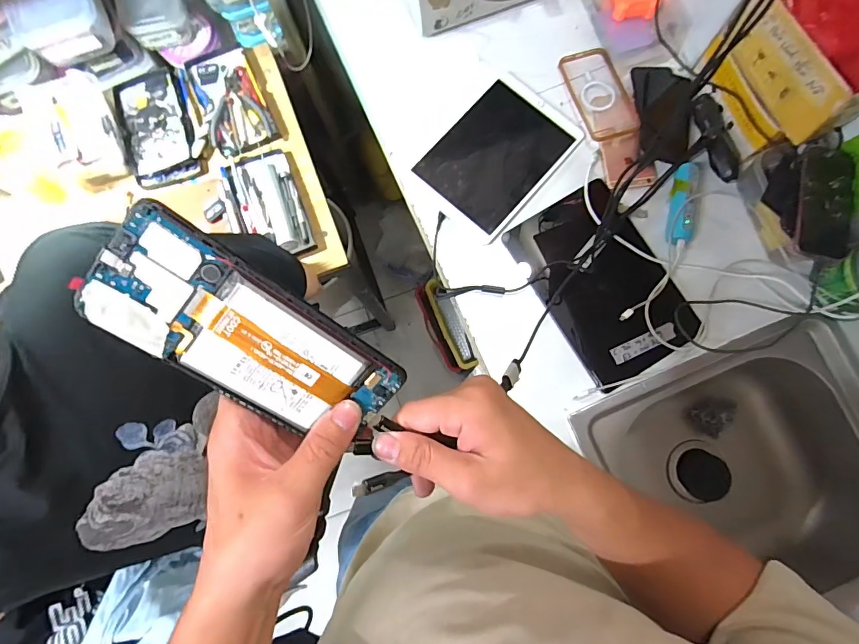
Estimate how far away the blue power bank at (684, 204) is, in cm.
63.4
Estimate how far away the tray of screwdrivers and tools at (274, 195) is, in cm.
73.8
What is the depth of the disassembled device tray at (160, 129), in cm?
75.0
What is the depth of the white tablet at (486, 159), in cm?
67.6
